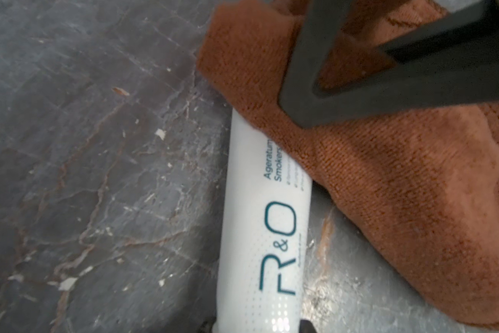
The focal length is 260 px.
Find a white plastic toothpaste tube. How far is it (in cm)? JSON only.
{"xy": [267, 184], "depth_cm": 9.3}
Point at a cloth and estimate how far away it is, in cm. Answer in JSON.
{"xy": [423, 174], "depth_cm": 9.3}
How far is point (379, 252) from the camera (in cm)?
12.0
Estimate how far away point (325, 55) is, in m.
0.076
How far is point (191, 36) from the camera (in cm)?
13.2
